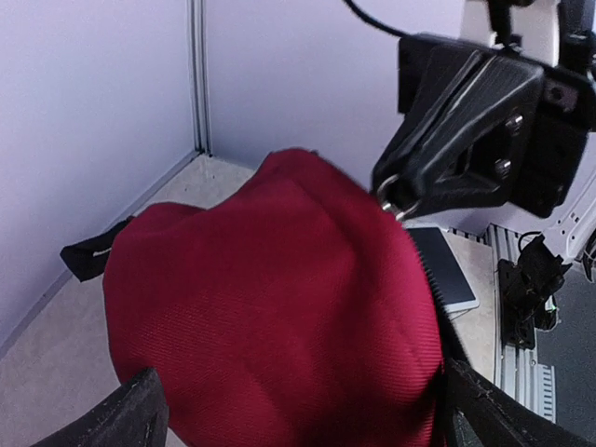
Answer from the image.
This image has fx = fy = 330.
Q1. Compute the norm of the vector from the spot at (128, 70) to the spot at (146, 166). Report lengths in cm.
A1. 21.6 centimetres.

Q2. Measure how far the spot at (149, 164) and the spot at (304, 41) are from each other. Report lengths in cm.
A2. 41.3 centimetres.

Q3. Quick one: depth of the spot at (246, 431), in cm?
A3. 8.5 centimetres.

Q4. Please compute the straight-line distance between the spot at (246, 431) and the spot at (280, 285). Report lengths in cm.
A4. 4.7 centimetres.

Q5. What distance separates the spot at (146, 166) from the camera, in cm?
A5. 65.1 centimetres.

